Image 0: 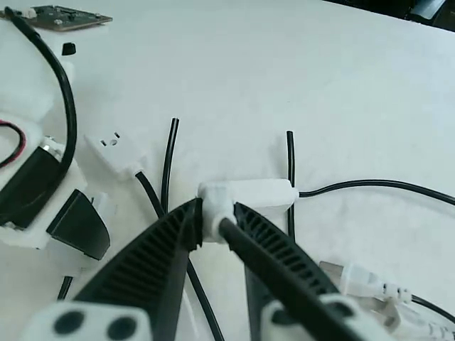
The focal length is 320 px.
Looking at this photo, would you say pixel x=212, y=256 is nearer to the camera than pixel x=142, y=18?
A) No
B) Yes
B) Yes
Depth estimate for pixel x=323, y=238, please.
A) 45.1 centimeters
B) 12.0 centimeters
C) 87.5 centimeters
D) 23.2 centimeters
D) 23.2 centimeters
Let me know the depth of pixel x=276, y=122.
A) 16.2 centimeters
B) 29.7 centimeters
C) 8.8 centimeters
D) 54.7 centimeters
B) 29.7 centimeters
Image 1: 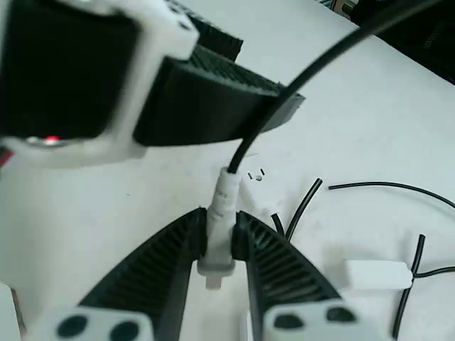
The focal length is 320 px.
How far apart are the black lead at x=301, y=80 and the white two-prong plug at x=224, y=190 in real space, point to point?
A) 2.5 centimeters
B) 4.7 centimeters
B) 4.7 centimeters
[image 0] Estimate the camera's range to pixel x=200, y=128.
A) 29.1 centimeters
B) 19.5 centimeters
A) 29.1 centimeters
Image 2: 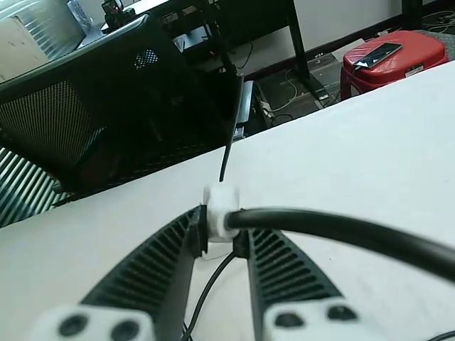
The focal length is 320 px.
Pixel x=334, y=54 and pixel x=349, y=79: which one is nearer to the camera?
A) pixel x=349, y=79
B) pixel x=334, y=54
A) pixel x=349, y=79
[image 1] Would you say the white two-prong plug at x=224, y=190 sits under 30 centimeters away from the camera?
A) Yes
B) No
A) Yes
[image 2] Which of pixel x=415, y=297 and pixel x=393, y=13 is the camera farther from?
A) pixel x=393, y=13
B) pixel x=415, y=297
A) pixel x=393, y=13
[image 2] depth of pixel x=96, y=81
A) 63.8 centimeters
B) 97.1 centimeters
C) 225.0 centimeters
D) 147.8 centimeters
A) 63.8 centimeters
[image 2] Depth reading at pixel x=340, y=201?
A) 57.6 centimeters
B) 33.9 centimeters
B) 33.9 centimeters
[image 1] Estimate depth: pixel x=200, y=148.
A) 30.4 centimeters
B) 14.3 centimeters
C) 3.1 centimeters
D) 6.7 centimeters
A) 30.4 centimeters
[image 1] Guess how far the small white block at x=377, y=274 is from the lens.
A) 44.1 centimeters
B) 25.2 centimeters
B) 25.2 centimeters
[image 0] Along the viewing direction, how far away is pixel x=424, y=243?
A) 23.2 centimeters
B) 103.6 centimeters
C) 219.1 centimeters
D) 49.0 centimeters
A) 23.2 centimeters
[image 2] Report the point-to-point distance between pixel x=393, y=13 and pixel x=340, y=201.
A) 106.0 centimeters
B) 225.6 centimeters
B) 225.6 centimeters
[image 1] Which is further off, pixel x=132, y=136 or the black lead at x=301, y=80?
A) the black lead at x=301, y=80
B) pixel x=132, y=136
A) the black lead at x=301, y=80
